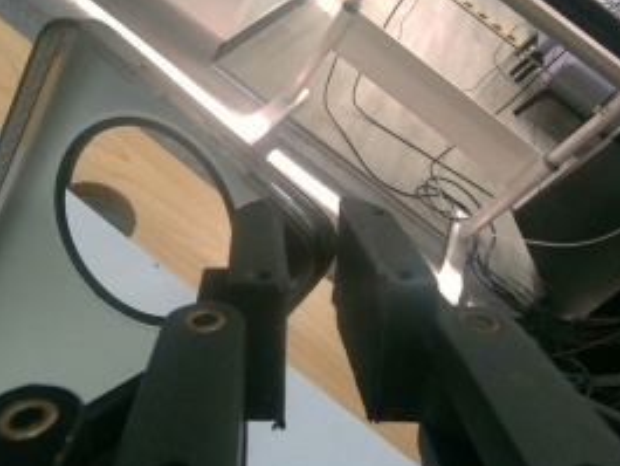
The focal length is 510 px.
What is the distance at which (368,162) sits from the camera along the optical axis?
1763mm

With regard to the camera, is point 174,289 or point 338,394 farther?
point 338,394

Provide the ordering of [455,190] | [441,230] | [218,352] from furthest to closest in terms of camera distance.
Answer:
1. [455,190]
2. [441,230]
3. [218,352]

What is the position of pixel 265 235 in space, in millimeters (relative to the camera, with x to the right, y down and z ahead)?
(-8, 0, 90)

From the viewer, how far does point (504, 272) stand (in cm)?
178.9

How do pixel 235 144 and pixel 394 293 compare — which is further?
pixel 235 144

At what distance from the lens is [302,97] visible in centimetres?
172.0

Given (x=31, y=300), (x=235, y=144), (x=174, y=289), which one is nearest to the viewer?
(x=235, y=144)

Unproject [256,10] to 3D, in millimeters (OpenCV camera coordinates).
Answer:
(-186, -764, 1711)

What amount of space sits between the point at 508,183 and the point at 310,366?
1487 mm

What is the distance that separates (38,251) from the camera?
128 millimetres

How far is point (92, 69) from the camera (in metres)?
0.098

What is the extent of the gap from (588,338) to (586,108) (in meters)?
1.613

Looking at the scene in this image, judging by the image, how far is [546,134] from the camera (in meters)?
2.703

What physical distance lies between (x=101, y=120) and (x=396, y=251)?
67 millimetres

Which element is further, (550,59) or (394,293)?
(550,59)

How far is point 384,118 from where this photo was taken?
202.6 centimetres

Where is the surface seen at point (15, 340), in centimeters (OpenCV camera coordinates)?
(-9.0, 3.3, 14.9)

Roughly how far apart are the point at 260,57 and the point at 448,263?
3.166 feet

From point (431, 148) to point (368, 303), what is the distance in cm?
207.6

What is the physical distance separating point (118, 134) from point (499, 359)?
1.098 ft

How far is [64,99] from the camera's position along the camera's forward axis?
0.338 feet

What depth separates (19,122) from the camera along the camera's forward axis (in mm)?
106
